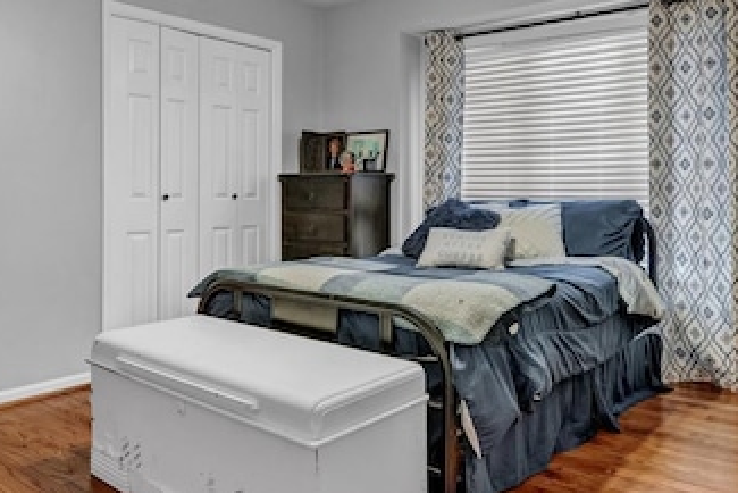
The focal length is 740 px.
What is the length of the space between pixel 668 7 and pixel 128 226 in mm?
3175

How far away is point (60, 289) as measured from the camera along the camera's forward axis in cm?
381

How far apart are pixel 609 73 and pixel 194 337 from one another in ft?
9.40

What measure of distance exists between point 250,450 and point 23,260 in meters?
2.11

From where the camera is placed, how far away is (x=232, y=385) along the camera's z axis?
2.17 meters

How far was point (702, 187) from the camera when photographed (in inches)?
153

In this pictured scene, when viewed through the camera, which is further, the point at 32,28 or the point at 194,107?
the point at 194,107

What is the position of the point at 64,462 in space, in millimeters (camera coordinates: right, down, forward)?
(-1174, 825, 2917)

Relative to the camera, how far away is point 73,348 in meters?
3.90

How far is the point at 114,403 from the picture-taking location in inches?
103

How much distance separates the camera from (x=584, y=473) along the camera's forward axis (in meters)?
2.84

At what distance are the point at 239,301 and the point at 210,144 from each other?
168 centimetres

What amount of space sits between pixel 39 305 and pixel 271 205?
1.67m

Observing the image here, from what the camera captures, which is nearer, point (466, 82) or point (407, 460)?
point (407, 460)

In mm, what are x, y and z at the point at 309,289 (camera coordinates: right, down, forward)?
(-225, 158, 2820)

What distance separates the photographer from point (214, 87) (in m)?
4.49

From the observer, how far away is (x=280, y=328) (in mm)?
2980

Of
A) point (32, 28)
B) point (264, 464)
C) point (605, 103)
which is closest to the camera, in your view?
point (264, 464)

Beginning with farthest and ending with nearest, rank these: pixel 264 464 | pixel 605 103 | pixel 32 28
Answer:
pixel 605 103 > pixel 32 28 > pixel 264 464

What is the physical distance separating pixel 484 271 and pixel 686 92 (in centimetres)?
158

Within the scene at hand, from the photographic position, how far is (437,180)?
4815 millimetres

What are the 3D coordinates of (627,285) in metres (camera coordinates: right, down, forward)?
(1.21, 0.17, 3.50)
